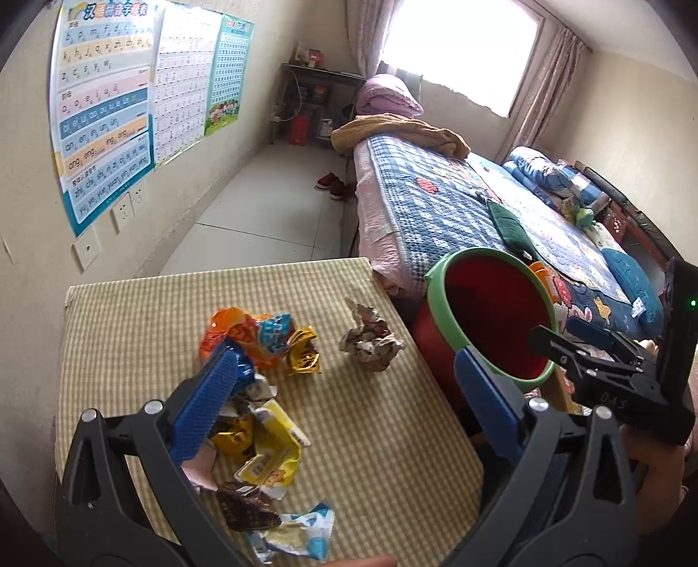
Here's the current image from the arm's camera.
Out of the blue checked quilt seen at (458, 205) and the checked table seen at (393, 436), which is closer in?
checked table
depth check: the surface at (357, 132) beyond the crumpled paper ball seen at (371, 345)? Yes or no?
yes
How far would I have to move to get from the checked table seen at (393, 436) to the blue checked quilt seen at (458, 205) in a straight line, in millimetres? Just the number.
701
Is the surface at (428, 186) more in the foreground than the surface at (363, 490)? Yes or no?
no
